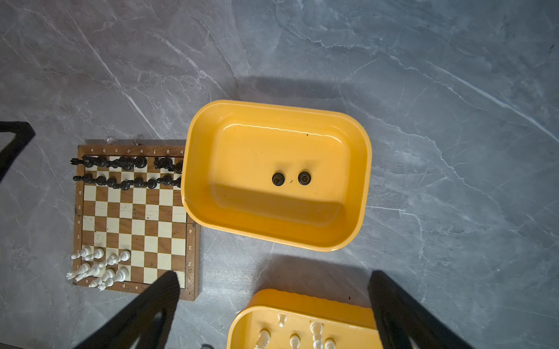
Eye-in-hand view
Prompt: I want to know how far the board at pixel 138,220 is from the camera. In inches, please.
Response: About 13.4 in.

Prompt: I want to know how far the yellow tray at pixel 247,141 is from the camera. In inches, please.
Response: About 12.8 in.

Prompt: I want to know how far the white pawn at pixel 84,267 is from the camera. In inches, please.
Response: About 13.6 in.

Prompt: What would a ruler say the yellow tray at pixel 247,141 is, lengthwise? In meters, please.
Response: About 0.244 m.

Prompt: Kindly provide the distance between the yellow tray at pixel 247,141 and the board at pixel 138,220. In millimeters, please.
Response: About 228 mm.

